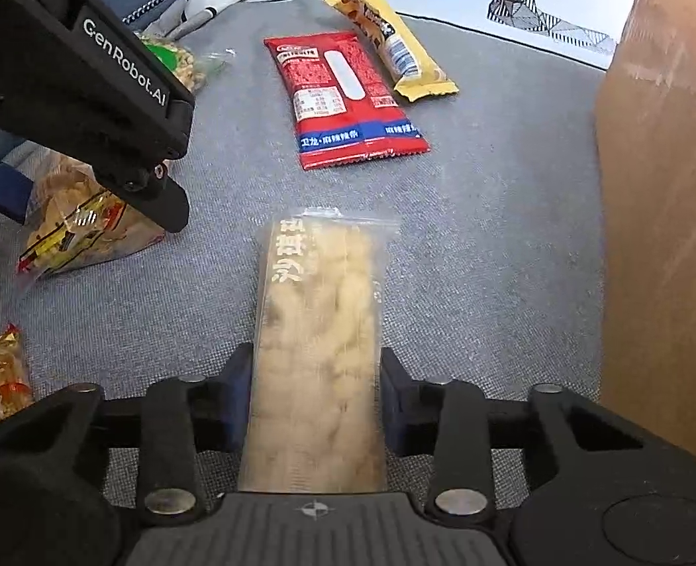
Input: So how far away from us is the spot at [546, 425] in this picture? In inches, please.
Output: From the viewpoint of this photo, the spot at [546, 425] is 3.1 in away.
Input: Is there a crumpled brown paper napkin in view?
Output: No
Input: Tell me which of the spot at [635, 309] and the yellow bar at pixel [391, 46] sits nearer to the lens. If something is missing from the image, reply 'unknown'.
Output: Comparing the spot at [635, 309] with the yellow bar at pixel [391, 46], the nearer to the camera is the spot at [635, 309].
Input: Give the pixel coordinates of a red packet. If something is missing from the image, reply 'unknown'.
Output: [345, 99]
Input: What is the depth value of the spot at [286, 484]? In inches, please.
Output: The spot at [286, 484] has a depth from the camera of 4.3 in.
